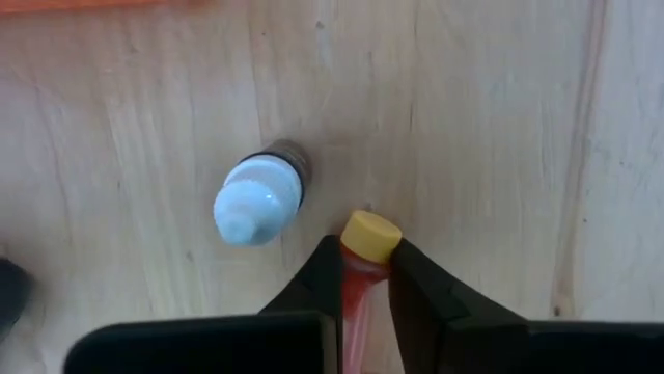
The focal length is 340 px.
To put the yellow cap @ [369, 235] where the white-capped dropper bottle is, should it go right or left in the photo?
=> Left
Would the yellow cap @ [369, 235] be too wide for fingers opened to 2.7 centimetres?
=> No
